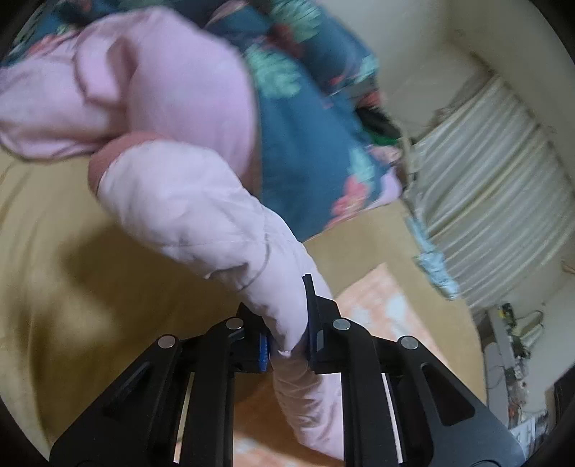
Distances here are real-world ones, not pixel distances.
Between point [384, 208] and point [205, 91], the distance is 0.979 m.
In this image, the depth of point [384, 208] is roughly 1.009 m.
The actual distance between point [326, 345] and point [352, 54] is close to 0.554 m.
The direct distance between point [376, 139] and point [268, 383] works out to 1.777 m.
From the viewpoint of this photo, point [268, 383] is 0.207 m away.
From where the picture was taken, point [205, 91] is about 0.218 m away.
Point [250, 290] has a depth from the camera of 0.064 m.
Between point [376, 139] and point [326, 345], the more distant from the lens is point [376, 139].
